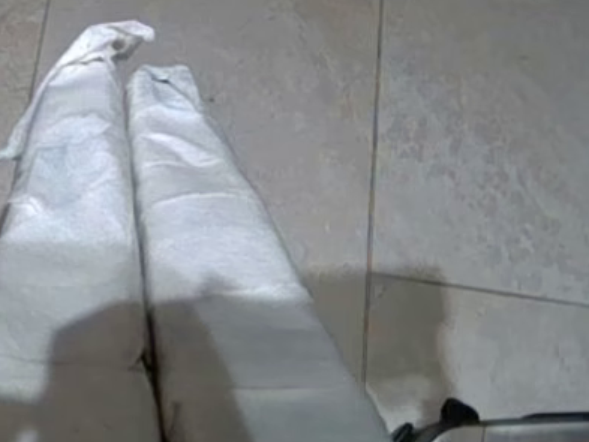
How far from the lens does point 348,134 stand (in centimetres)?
99.5

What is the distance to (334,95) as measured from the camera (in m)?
1.007

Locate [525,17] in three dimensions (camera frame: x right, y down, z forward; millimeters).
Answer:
(227, -211, 1075)

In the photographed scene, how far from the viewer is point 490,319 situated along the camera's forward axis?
3.167ft

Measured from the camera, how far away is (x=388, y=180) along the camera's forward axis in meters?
0.989

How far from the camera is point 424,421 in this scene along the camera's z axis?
922 millimetres

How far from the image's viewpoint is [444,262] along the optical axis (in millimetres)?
974

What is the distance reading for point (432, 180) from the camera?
39.27 inches

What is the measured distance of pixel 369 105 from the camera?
39.77 inches

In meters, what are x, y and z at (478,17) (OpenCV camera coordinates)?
(0.180, -0.211, 1.064)

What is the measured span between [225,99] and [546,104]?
1.036 feet

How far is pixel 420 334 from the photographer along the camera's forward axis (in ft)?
3.108

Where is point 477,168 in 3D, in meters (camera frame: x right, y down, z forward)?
(0.166, -0.052, 1.010)
